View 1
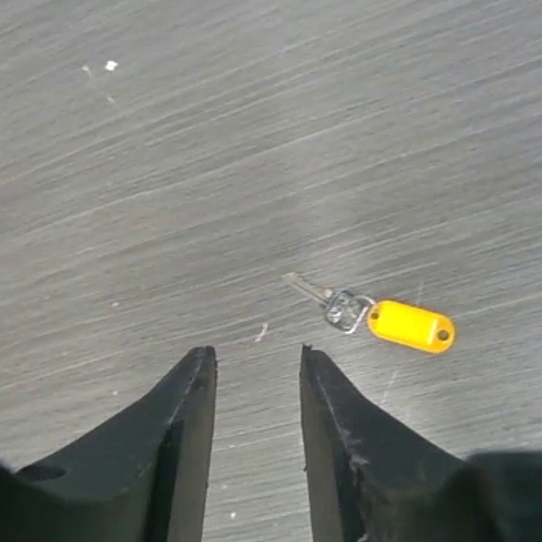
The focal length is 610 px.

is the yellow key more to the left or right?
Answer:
right
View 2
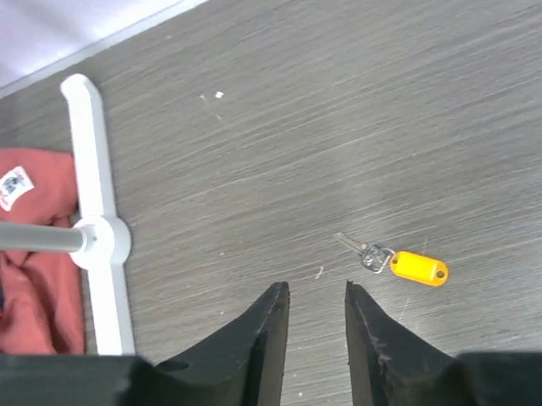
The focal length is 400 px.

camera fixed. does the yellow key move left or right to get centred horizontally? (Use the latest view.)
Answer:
left
